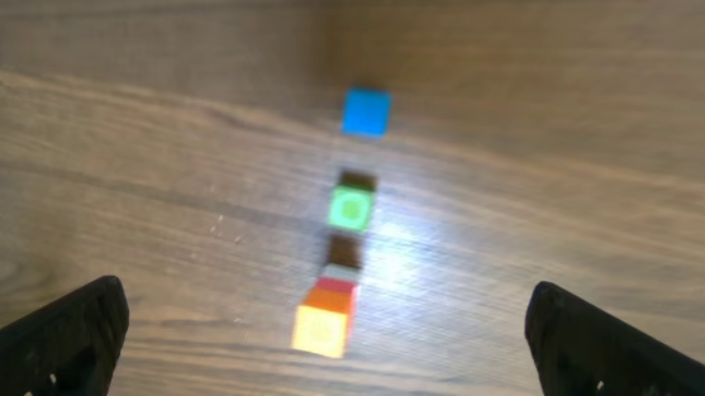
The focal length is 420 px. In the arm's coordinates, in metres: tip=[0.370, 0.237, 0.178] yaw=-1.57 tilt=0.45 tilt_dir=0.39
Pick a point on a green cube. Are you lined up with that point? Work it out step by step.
Green cube: at (352, 201)
Where the gripper would land: (374, 201)
Error right in the picture ≈ -0.013 m
Error up in the picture ≈ -0.001 m
Picture right, in the arm's axes = (cos(yaw), sin(yaw)) = (cos(-1.57), sin(-1.57)) = (0.001, -1.000)
Picture up, in the arm's axes = (-sin(yaw), cos(yaw)) = (1.000, 0.001)
Move = error right × picture right + error up × picture up = -0.013 × (0.001, -1.000) + (-0.001) × (1.000, 0.001) = (-0.001, 0.013) m
Goal = tip + move = (0.370, 0.237) + (-0.001, 0.013) = (0.369, 0.250) m
Length of the move = √((-0.001)² + 0.013²) = 0.013 m
Lined up (within 0.02 m)? 0.013 < 0.02, so yes
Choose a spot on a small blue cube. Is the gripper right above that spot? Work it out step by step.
Small blue cube: at (363, 119)
Where the gripper would land: (374, 201)
Error right in the picture ≈ -0.008 m
Error up in the picture ≈ 0.051 m
Picture right, in the arm's axes = (cos(yaw), sin(yaw)) = (cos(-1.57), sin(-1.57)) = (0.001, -1.000)
Picture up, in the arm's axes = (-sin(yaw), cos(yaw)) = (1.000, 0.001)
Move = error right × picture right + error up × picture up = -0.008 × (0.001, -1.000) + 0.051 × (1.000, 0.001) = (0.051, 0.008) m
Goal = tip + move = (0.370, 0.237) + (0.051, 0.008) = (0.421, 0.245) m
Length of the move = √(0.051² + 0.008²) = 0.052 m
Lined up (within 0.02 m)? 0.052 ≥ 0.02, so no
